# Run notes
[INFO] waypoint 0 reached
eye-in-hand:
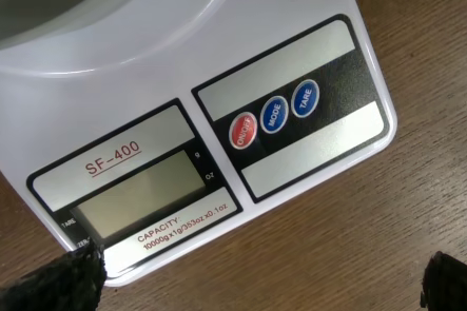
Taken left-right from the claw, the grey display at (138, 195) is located 5.4 centimetres left.
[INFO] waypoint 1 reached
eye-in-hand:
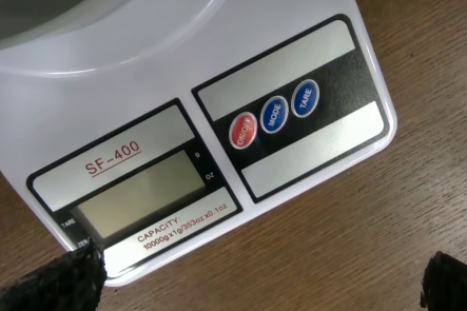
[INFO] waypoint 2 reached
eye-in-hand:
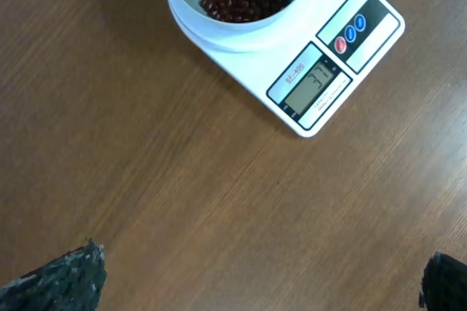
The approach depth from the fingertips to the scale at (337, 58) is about 26.4 centimetres.
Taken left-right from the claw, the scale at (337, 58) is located 6.6 centimetres right.
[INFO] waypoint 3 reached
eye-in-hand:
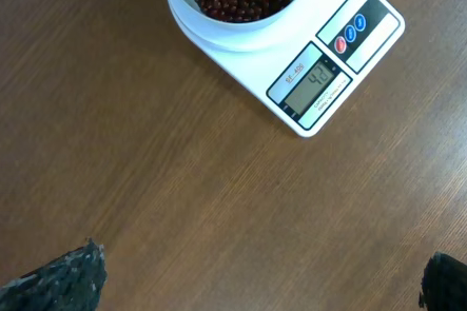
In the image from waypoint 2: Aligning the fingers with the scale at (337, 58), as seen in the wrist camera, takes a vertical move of 0.5 centimetres up.
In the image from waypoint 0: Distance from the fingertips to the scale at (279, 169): 5.9 centimetres.
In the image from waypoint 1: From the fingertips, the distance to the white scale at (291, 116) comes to 6.7 centimetres.
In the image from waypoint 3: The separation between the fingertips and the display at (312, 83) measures 25.5 centimetres.
